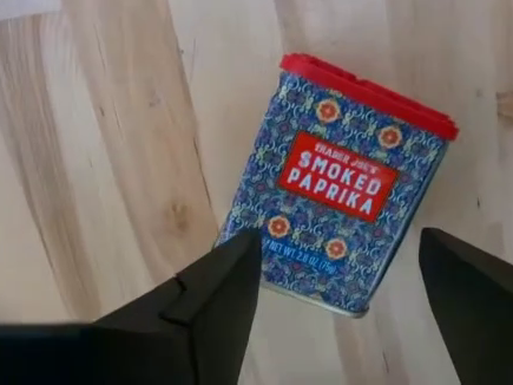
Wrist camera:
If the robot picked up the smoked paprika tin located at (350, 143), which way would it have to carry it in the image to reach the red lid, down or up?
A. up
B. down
A
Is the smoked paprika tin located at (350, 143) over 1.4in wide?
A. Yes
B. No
A
